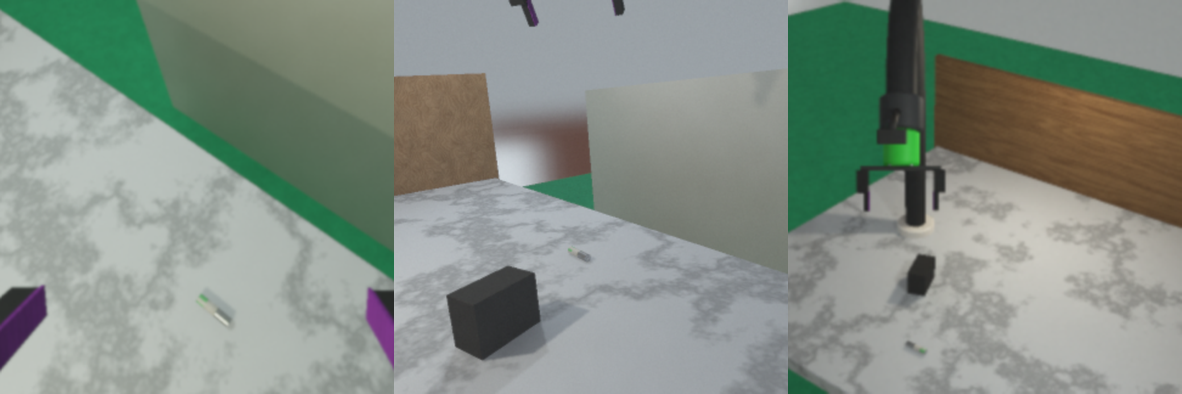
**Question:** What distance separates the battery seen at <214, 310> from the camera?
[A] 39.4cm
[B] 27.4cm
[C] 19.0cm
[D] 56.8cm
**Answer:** [A] 39.4cm

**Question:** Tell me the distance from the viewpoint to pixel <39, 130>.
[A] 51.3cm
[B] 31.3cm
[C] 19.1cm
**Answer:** [A] 51.3cm

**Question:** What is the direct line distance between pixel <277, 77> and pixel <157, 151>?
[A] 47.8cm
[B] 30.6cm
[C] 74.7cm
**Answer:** [A] 47.8cm

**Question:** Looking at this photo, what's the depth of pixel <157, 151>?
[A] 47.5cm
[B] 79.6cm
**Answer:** [A] 47.5cm

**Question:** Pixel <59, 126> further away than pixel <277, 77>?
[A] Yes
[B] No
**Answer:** [B] No

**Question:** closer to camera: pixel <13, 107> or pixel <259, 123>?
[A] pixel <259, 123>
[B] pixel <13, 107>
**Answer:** [B] pixel <13, 107>

